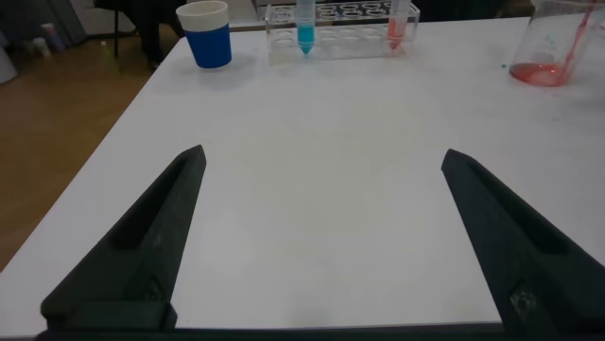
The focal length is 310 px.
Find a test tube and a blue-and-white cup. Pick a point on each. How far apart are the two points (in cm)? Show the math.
Test tube: at (305, 45), depth ≈ 49.8 cm
Blue-and-white cup: at (209, 39), depth ≈ 46.1 cm
Offset in the image plane ≈ 14.7 cm
Depth offset = 49.8 - 46.1 = 3.7 cm
Straight-line distance = sqrt(offset in the image plane^2 + depth offset^2) = sqrt(14.7^2 + 3.7^2) = 15.2 cm
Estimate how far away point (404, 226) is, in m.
0.264
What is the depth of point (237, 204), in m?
0.291
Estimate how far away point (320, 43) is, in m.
0.513
